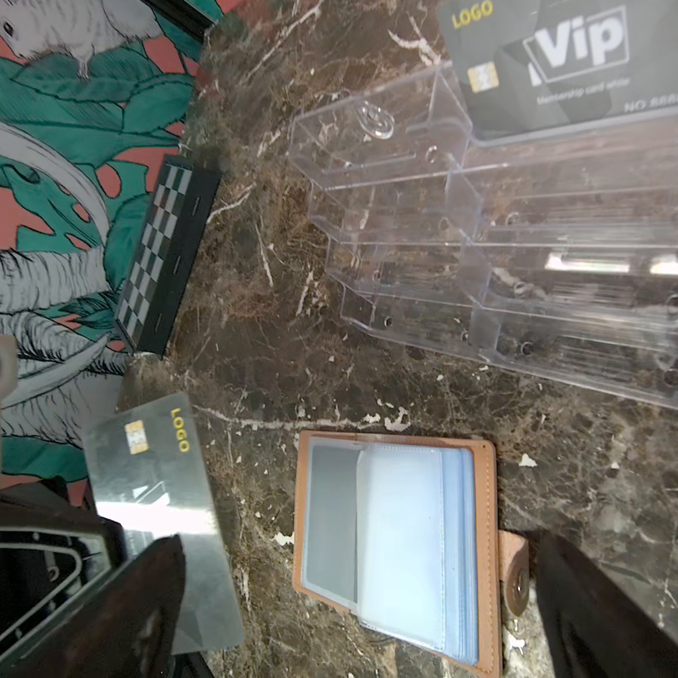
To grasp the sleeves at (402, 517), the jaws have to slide right.
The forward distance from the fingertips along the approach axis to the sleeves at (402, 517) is 0.106 m.
